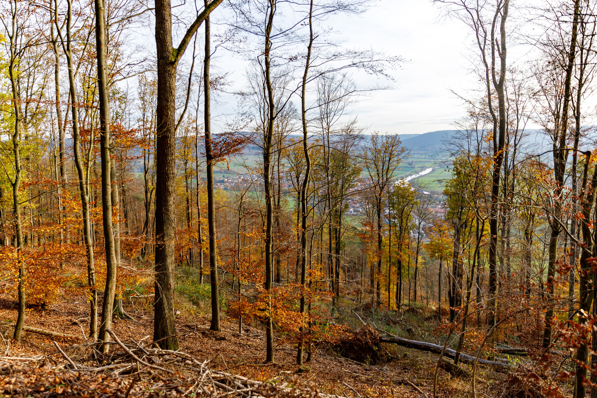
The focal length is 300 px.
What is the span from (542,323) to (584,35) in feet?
21.0

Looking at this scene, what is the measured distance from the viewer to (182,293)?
14.1 m

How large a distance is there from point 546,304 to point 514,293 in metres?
5.03

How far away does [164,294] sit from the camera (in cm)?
596

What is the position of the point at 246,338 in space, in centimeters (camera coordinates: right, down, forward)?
(-180, 486, 1057)

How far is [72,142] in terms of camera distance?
773 centimetres

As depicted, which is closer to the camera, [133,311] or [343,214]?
[133,311]

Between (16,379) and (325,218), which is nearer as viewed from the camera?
(16,379)

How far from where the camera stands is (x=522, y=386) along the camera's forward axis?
597cm

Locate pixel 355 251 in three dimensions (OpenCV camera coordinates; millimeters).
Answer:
(6619, 6105, 35281)

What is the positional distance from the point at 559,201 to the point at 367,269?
1253 inches

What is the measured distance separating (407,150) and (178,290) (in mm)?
16536

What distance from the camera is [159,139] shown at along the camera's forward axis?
19.8 feet

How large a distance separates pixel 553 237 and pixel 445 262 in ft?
63.0

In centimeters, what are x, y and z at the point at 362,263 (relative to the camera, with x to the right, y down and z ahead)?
(615, 626, 2938)

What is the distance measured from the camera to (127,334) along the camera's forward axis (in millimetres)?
8664

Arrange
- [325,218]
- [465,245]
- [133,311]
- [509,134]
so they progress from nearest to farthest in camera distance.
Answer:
[465,245], [325,218], [133,311], [509,134]

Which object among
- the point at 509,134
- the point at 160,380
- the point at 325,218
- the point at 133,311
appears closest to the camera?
the point at 160,380

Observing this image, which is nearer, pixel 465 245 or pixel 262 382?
pixel 262 382

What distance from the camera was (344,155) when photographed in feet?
52.9

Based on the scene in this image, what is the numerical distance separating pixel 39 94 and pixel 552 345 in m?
14.9

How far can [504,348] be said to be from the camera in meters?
10.4

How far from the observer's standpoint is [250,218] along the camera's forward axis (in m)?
16.4
